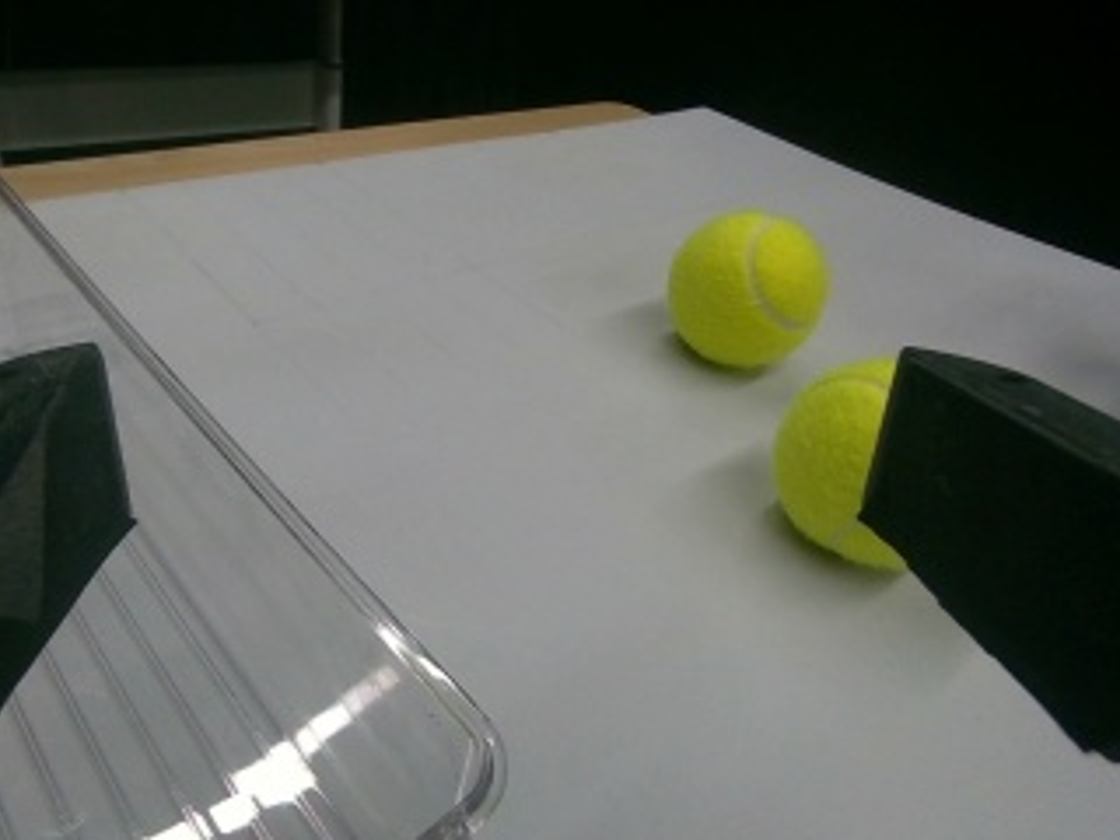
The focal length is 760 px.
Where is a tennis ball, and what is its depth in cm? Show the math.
Pixel: (747, 274)
Endpoints: (670, 288), (827, 288)
Size in the image = 827 - 670 = 157 px
Actual size ~ 6.4 cm
Depth = focal length * actual size / size in the image = 760 * 6.4 / 157 = 31.0 cm
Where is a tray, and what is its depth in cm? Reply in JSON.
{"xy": [232, 708], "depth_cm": 18.3}
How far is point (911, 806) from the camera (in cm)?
18.7
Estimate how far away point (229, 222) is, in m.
0.390
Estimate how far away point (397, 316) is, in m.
0.340
